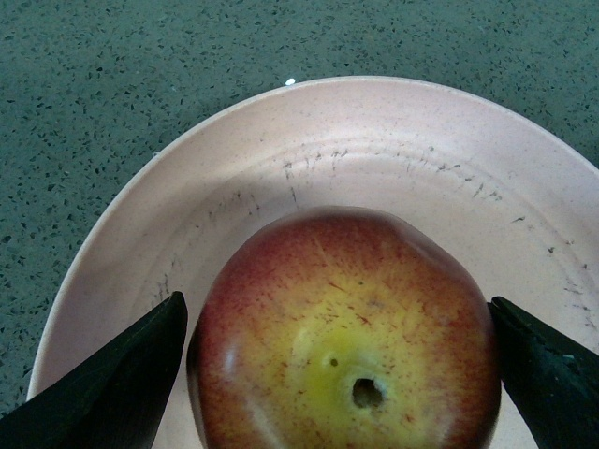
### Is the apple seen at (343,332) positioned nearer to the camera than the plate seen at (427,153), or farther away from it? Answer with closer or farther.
closer

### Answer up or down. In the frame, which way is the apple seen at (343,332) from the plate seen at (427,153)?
down

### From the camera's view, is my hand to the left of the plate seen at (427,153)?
yes

